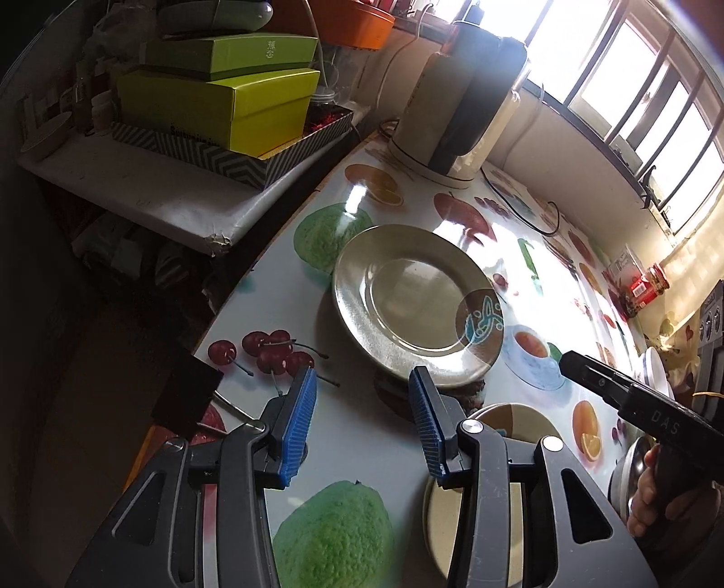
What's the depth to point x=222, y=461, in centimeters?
6.0 centimeters.
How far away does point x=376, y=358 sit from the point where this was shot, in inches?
6.7 inches.
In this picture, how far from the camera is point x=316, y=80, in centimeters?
26.0 centimeters.
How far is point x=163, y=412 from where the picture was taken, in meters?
0.129 meters.
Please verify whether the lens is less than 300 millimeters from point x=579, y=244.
Nope.
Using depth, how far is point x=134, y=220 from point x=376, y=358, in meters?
0.267 meters.
